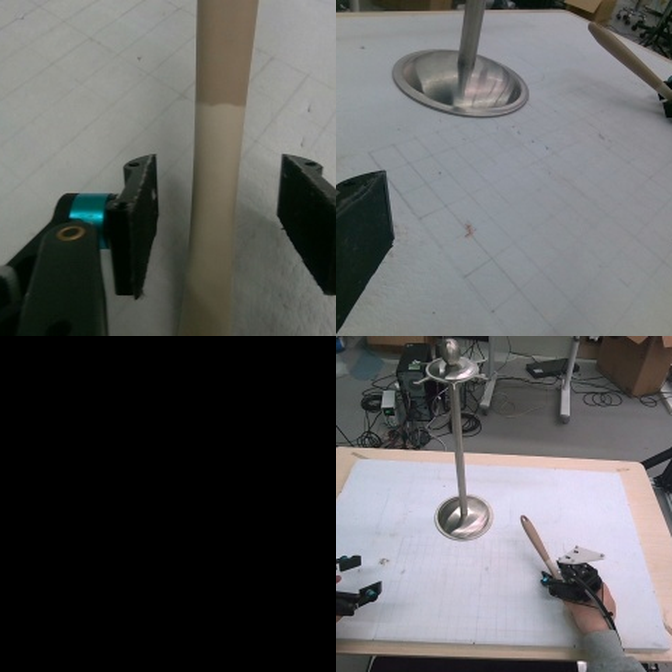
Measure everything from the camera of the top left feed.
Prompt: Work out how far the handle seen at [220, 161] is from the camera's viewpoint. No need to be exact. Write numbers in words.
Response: three inches

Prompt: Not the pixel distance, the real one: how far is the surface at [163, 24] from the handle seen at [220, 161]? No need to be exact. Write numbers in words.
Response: four inches

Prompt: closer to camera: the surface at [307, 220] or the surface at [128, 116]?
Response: the surface at [307, 220]

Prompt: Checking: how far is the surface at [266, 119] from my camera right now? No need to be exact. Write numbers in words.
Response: five inches

